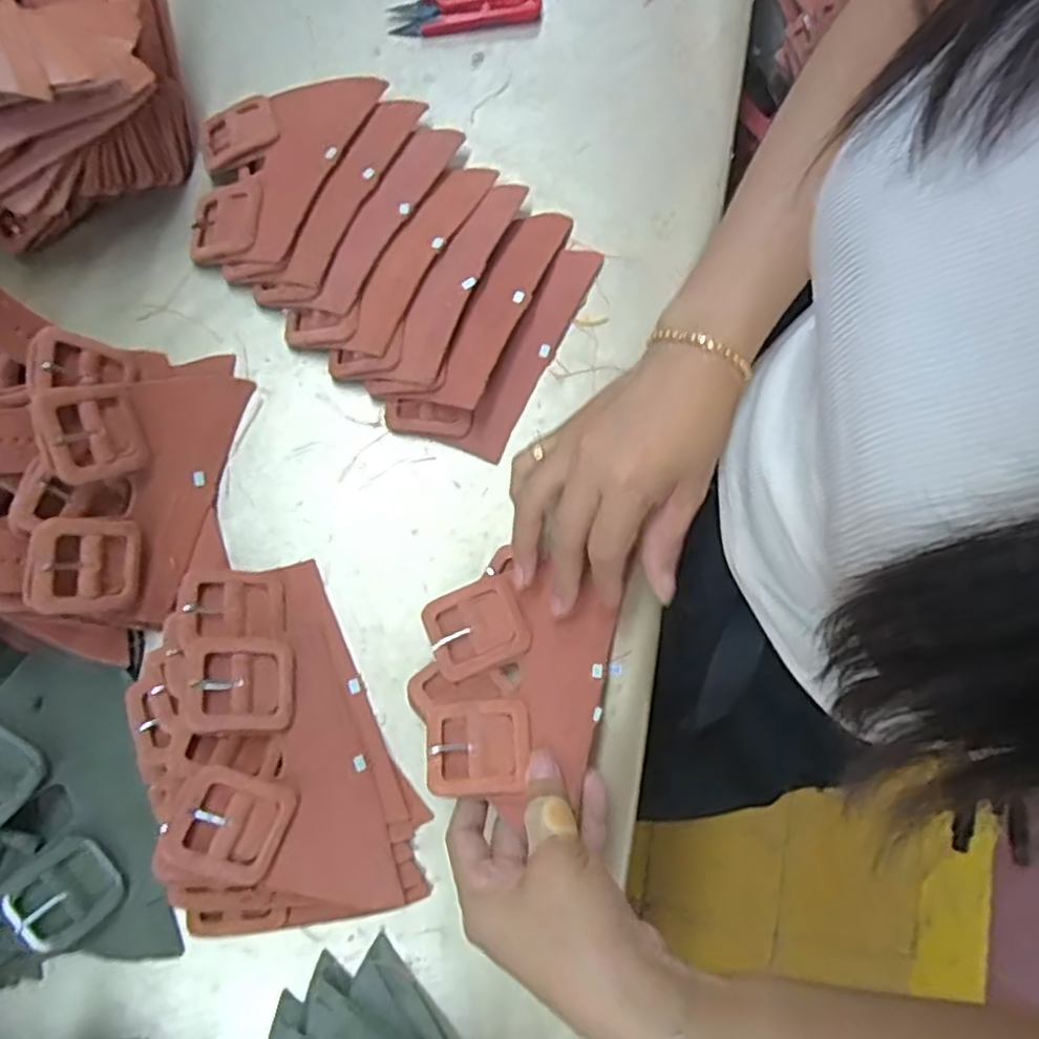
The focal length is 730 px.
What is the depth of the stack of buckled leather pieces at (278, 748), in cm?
37.7
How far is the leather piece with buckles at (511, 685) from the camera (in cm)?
38.4
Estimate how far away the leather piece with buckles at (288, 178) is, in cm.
44.9
